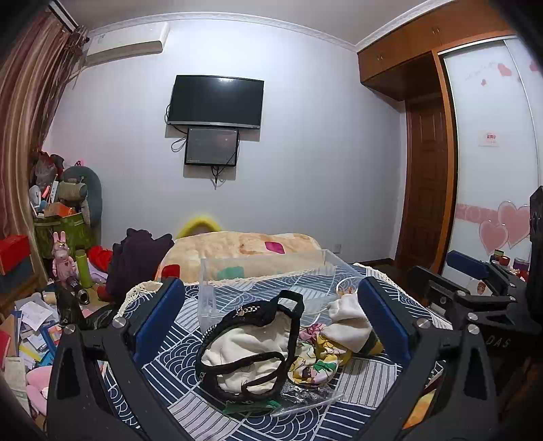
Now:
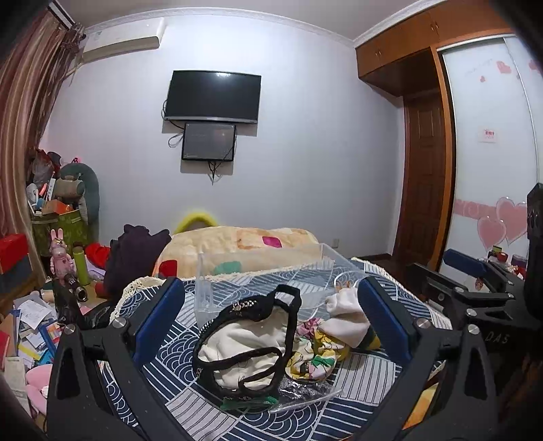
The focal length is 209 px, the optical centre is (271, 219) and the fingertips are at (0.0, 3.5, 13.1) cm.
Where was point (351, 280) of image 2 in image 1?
[353, 286]
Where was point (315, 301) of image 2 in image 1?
[317, 306]
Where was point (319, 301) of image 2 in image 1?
[322, 306]
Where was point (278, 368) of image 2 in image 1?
[280, 373]
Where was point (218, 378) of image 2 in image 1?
[221, 382]
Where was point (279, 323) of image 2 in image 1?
[281, 328]
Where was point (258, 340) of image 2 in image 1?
[261, 345]
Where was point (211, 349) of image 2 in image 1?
[214, 354]
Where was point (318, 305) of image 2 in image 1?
[320, 310]
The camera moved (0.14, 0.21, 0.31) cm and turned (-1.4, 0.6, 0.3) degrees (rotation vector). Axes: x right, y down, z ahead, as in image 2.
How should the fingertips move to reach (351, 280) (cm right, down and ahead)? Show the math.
Same point in image 1: (353, 286)
Lens distortion: small
Corrected for the turn = (353, 286) rotated by (1.4, -0.6, -0.3) degrees = (350, 280)
Disparity in x = 350 - 351 = -1 px, too small to triangulate
Depth ≈ 33.0 cm
Right of the camera ≈ 13.7 cm
Down from the camera ≈ 10.5 cm
Offset = (right, down, depth) - fingertips = (13.7, 10.5, 33.0) - (0.0, 3.5, 13.1) = (13.7, 7.0, 19.9) cm
Is that point where the fingertips would close? no
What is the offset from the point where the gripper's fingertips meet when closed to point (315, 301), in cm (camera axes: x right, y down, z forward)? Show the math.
Same point in image 1: (317, 306)
Lens distortion: small
Corrected for the turn = (317, 306) rotated by (1.4, -0.6, -0.3) degrees = (315, 300)
Disparity in y = 300 - 301 = -1 px, too small to triangulate
Depth ≈ 26.1 cm
Right of the camera ≈ 5.8 cm
Down from the camera ≈ 11.0 cm
Offset = (right, down, depth) - fingertips = (5.8, 11.0, 26.1) - (0.0, 3.5, 13.1) = (5.8, 7.5, 13.0) cm
Is that point where the fingertips would close? no
